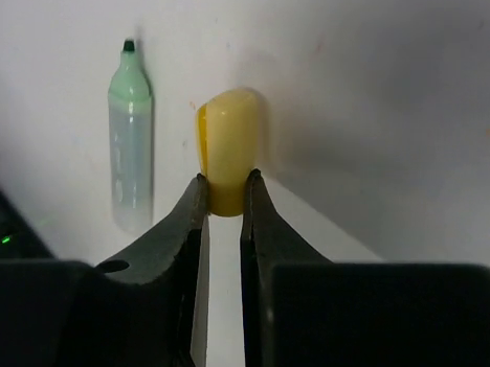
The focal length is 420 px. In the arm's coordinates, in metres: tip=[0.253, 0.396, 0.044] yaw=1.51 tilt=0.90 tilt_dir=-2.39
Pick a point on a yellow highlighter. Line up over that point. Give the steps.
Yellow highlighter: at (227, 128)
Where the gripper would land: (261, 170)
Offset right in the picture ≈ 0.006 m (measured in the arm's xy plane; from this camera angle, the point appears left of the landing spot)
Offset up in the picture ≈ 0.023 m
Picture right, in the arm's axes = (cos(yaw), sin(yaw)) = (cos(1.51), sin(1.51)) = (0.061, 0.998)
Picture up, in the arm's axes = (-sin(yaw), cos(yaw)) = (-0.998, 0.061)
Move = offset right * picture right + offset up * picture up = 0.006 * (0.061, 0.998) + 0.023 * (-0.998, 0.061) = (-0.023, 0.007) m
Goal = tip + move = (0.253, 0.396) + (-0.023, 0.007) = (0.230, 0.403) m
Length of the move = sqrt((-0.023)^2 + 0.007^2) = 0.024 m
Already lined up (within 0.02 m)? 0.024 >= 0.02, so no
